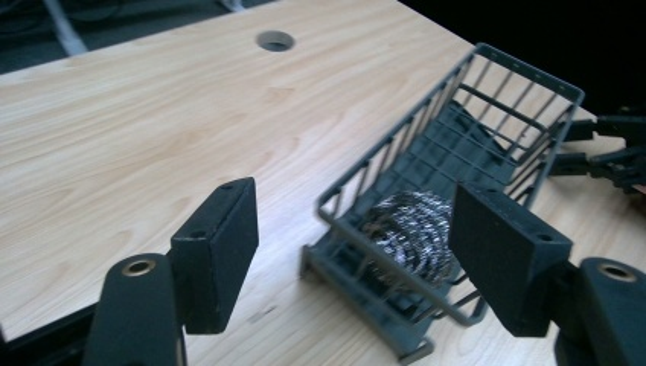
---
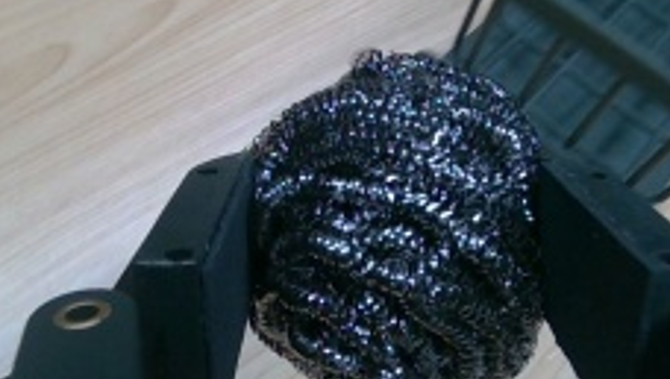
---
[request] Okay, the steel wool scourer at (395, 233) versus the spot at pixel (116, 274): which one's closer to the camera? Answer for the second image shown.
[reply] the steel wool scourer at (395, 233)
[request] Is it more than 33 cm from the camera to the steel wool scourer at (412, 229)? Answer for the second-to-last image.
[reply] no
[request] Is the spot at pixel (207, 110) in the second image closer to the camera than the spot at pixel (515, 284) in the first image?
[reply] no
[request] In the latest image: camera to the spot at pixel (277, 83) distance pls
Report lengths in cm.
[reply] about 26.0 cm
